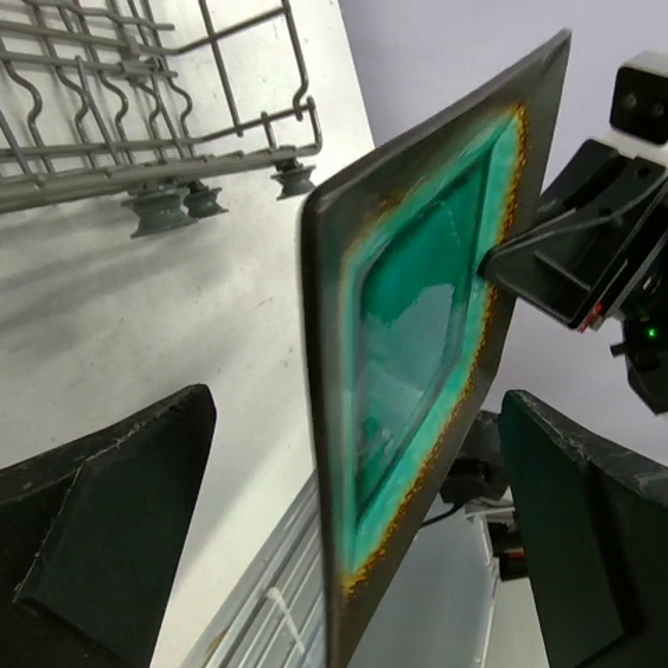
gripper lateral delta to the dish rack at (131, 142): Left 0.139 metres.
forward distance from fingertips along the gripper's axis to the dish rack: 0.209 metres.
